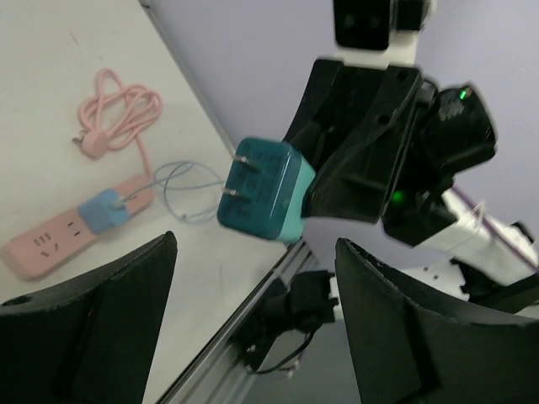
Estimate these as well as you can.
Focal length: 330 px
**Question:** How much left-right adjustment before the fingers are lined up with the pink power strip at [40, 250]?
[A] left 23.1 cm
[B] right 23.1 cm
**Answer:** A

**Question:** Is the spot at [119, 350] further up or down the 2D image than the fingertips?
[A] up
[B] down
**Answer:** B

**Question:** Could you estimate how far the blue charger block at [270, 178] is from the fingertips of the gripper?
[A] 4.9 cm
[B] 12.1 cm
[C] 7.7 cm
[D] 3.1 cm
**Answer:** D

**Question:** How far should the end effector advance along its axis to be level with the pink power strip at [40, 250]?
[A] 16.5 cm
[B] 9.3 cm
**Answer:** B

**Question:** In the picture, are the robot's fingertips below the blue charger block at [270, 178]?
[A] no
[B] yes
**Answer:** B

